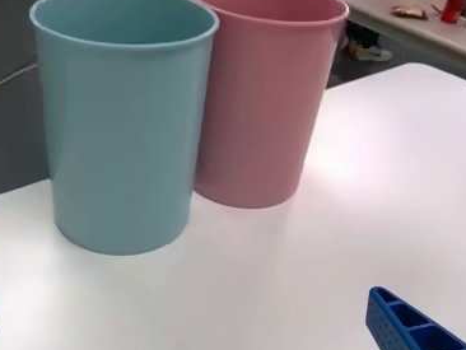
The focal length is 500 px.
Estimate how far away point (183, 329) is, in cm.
42.7
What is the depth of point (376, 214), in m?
0.585
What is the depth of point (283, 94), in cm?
49.5
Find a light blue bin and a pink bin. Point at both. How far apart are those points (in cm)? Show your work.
Light blue bin: at (125, 96), depth ~ 39.6 cm
Pink bin: at (271, 59), depth ~ 47.1 cm
Difference across the image ~ 13.7 cm
Depth difference = 47.1 - 39.6 = 7.5 cm
Straight-line distance = sqrt(difference across the image**2 + depth difference**2) = sqrt(13.7**2 + 7.5**2) = 15.6 cm
